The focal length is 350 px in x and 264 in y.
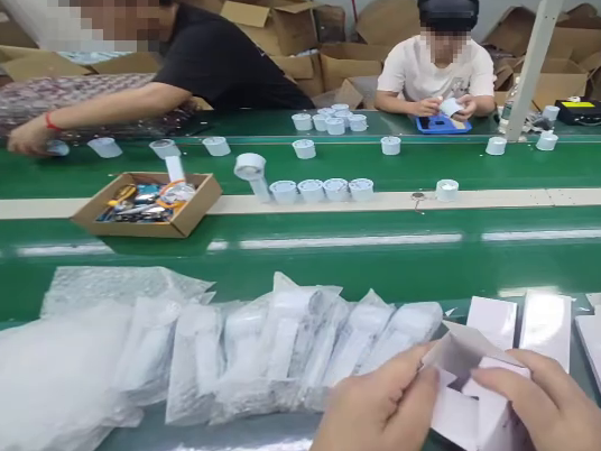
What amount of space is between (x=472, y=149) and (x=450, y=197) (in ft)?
1.092

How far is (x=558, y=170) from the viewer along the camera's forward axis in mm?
972

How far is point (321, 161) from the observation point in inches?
43.88

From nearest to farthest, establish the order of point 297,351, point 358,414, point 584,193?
point 358,414
point 297,351
point 584,193

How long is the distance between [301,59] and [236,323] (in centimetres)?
300.8

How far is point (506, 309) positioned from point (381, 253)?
0.297 metres

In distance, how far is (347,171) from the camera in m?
1.097

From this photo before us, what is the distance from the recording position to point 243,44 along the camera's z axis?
119.7 cm

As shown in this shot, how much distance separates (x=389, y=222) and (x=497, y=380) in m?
0.612

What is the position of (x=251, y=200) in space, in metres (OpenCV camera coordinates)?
(-0.109, -0.080, 0.959)

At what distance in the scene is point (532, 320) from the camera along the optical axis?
48.1 centimetres

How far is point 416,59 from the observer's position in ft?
3.869

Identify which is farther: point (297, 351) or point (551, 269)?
point (551, 269)

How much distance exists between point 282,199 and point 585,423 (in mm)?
796

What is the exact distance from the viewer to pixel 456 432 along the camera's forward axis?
0.213 meters

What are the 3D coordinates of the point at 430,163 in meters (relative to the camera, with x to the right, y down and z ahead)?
(0.382, -0.250, 1.028)

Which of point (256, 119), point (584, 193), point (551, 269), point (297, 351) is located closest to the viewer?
point (297, 351)

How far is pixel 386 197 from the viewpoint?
2.827 ft

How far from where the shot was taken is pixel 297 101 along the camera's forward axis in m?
1.398

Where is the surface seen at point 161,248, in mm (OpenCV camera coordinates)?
(-272, 59, 919)

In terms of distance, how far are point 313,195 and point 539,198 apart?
0.565 metres

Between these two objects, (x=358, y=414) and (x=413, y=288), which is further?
(x=413, y=288)
